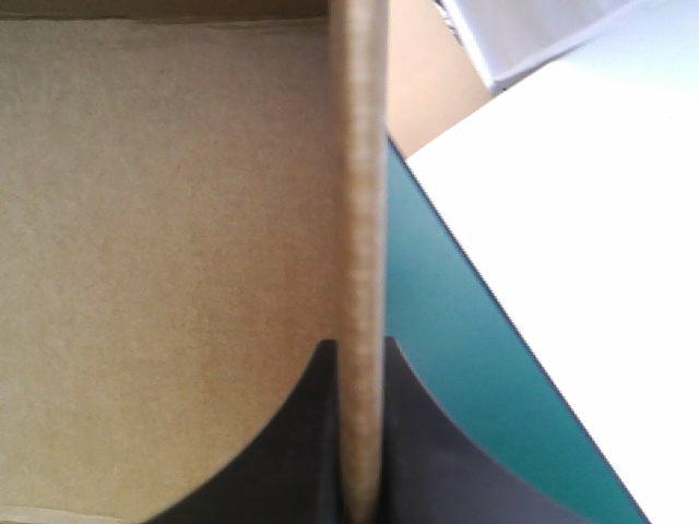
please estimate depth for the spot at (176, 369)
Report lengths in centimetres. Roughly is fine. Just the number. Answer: 18
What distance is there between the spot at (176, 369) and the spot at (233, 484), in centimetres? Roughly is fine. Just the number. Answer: 12
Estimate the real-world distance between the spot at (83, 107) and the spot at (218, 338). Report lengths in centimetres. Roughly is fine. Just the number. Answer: 8
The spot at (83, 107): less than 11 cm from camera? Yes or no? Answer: No
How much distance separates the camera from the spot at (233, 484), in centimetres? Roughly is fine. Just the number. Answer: 7
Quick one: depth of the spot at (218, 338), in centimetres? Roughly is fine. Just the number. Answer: 17
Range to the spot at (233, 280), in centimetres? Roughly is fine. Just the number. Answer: 17
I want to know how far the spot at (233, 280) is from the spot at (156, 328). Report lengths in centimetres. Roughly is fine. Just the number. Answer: 3
